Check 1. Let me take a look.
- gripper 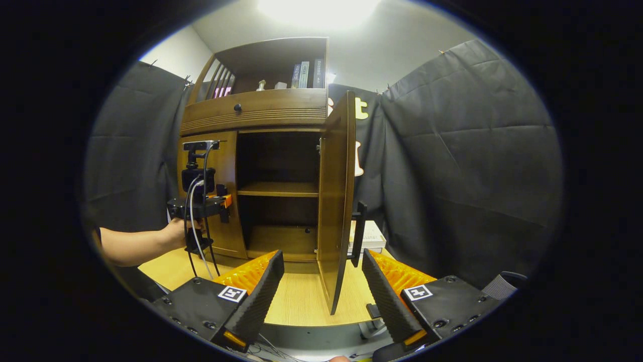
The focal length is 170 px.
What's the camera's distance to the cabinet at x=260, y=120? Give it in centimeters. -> 42.7
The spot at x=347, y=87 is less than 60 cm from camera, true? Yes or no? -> No.
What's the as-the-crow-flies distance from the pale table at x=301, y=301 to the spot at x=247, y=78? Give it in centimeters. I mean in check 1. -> 129.9
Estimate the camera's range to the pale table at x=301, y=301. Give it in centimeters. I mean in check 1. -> 40.9
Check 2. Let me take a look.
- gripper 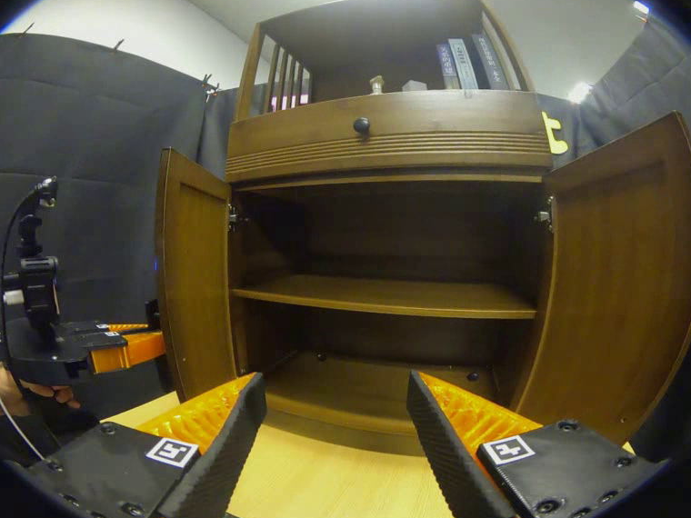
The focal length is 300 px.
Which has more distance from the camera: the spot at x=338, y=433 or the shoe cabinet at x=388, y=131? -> spot at x=338, y=433
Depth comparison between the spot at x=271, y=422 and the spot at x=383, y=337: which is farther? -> spot at x=383, y=337
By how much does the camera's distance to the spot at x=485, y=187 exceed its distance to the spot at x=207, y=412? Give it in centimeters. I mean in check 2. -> 33.7
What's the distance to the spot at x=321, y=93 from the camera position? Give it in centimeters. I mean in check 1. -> 42.9
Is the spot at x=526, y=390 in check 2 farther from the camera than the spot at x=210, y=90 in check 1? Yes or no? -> No.
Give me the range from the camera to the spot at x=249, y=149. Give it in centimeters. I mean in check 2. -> 48.2
